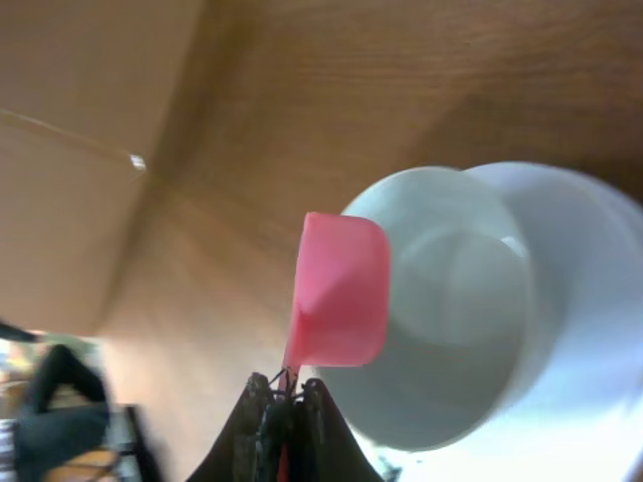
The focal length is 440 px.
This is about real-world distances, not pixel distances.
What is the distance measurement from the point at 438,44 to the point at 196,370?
0.416 metres

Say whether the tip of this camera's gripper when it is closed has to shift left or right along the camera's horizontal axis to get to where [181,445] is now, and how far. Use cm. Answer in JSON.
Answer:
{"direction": "left", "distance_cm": 15.4}

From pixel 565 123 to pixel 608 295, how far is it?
0.111 meters

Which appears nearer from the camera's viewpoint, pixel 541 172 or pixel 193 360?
pixel 541 172

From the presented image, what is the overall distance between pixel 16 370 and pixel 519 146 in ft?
8.419

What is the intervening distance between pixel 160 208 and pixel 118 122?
218mm

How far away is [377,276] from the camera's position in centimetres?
11.4

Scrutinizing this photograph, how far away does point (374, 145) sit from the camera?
356 millimetres

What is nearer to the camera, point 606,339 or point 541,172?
point 606,339

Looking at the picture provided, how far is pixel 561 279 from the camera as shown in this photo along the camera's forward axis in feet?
0.599

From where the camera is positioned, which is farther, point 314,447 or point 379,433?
point 379,433

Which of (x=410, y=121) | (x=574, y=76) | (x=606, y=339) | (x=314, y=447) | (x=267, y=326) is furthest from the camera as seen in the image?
(x=267, y=326)

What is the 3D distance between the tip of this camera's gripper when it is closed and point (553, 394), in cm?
13.0

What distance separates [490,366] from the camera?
7.73 inches

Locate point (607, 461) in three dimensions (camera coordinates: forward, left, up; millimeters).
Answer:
(171, -109, -84)

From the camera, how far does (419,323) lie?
0.229 metres

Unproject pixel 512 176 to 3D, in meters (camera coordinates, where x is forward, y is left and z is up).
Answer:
(0.211, -0.090, 0.031)

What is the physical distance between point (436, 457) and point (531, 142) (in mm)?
179

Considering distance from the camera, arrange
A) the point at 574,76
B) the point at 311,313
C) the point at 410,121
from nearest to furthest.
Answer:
1. the point at 311,313
2. the point at 574,76
3. the point at 410,121

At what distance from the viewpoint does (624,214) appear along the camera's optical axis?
178 millimetres

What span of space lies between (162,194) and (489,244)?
0.663 meters

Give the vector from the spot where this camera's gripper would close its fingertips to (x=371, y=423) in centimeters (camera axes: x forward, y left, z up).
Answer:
(9.5, -2.8, -4.4)

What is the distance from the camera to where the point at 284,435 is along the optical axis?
69 millimetres

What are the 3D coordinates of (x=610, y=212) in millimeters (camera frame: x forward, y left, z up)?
(178, -114, 11)

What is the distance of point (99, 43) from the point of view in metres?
0.764

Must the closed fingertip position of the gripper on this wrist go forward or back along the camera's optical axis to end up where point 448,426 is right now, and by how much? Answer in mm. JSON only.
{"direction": "forward", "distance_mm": 86}

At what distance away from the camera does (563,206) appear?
0.189 m
